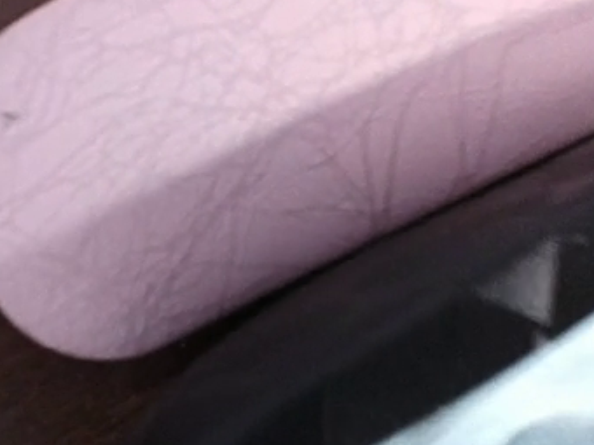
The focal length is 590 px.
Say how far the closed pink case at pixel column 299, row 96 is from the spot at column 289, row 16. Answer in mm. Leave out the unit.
13
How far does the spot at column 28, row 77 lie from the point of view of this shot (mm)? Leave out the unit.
81
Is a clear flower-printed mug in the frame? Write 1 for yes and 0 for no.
0
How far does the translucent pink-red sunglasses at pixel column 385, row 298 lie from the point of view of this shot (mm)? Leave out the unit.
No translucent pink-red sunglasses in this image.
